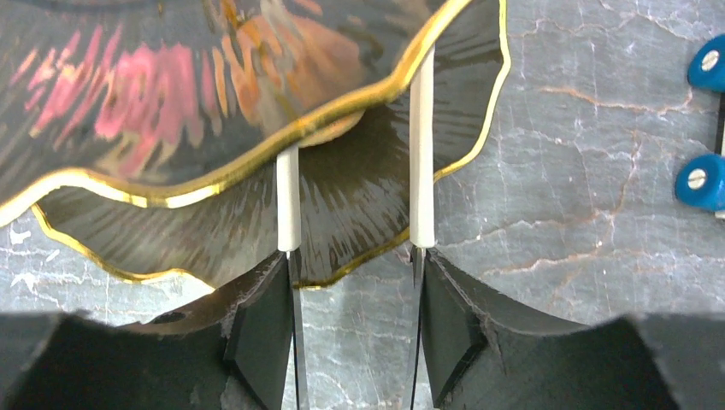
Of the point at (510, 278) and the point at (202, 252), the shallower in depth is the point at (202, 252).
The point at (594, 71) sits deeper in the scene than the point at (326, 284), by five centimetres.
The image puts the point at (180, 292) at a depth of nineteen centimetres.
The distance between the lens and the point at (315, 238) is sixteen centimetres.
